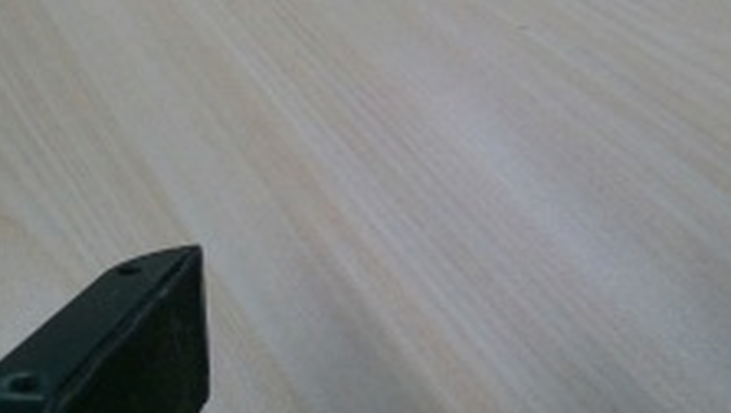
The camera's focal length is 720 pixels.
Query: Depth reading at the surface at (145,191)?
a. 120mm
b. 169mm
Result: b
Query: What's the depth to the surface at (332,381)?
a. 86mm
b. 136mm
c. 213mm
d. 335mm
Result: b
Query: Determine whether the surface at (18,90) or the surface at (588,267) is closer to the camera.
a. the surface at (588,267)
b. the surface at (18,90)
Result: a
Query: What's the 3D distance the surface at (18,90) to the surface at (332,381)?
a. 122mm
b. 400mm
c. 221mm
Result: a
Query: Work out how far the surface at (549,132) is from the camera's viewpoint.
a. 107mm
b. 157mm
c. 73mm
Result: b
